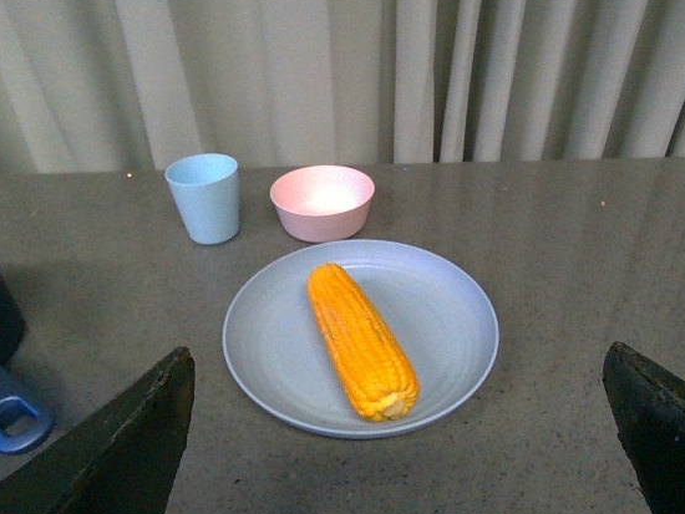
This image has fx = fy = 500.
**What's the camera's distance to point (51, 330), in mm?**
approx. 454mm

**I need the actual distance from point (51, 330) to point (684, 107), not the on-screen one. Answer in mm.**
approx. 841mm

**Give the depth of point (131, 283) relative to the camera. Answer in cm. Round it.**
approx. 51cm

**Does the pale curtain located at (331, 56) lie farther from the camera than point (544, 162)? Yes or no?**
no

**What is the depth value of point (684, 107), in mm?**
approx. 691mm

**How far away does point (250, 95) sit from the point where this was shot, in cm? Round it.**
approx. 70cm

